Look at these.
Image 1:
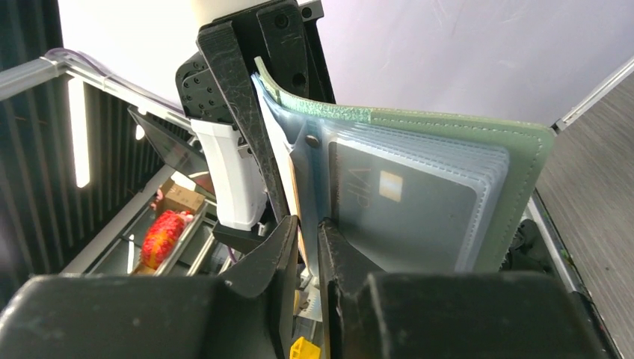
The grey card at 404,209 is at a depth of 12.0 centimetres.
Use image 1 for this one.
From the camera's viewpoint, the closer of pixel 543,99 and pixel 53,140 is pixel 543,99.
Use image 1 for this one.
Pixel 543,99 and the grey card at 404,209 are 61.2 centimetres apart.
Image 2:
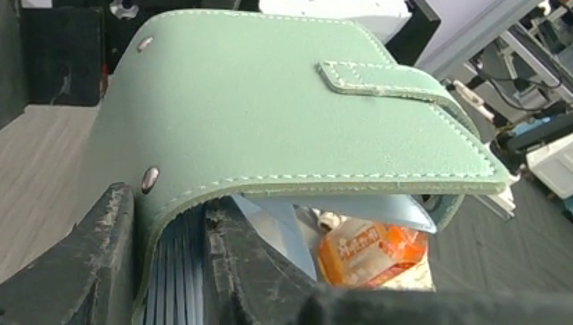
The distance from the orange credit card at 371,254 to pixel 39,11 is 71.0 centimetres.
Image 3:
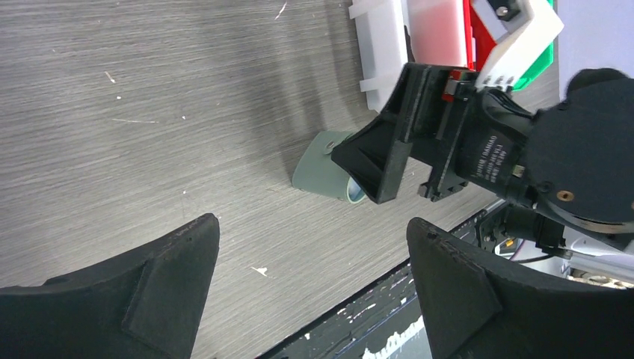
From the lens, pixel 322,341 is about 43.2 centimetres away.
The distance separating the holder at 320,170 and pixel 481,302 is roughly 26.8 centimetres.
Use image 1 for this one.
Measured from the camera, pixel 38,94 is 220.0 centimetres away.
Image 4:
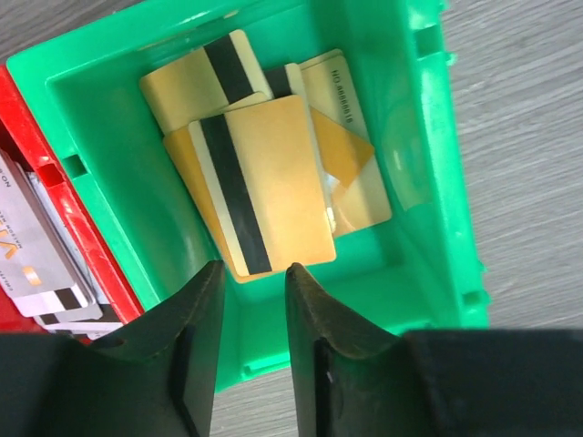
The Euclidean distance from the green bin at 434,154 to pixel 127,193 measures 10.2 centimetres.
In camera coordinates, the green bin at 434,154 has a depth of 12.3 centimetres.
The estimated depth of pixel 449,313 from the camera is 15.8 centimetres.
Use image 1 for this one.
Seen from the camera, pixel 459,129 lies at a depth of 9.7 centimetres.
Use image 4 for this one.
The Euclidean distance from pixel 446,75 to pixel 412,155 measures 3.1 centimetres.
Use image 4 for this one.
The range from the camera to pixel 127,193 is 13.4 centimetres.
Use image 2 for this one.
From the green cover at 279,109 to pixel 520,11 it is 76.3 centimetres.
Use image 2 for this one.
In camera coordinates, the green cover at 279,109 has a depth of 15.1 centimetres.
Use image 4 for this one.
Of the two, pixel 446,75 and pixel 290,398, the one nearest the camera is pixel 446,75.
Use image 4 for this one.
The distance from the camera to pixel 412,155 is 13.8 centimetres.
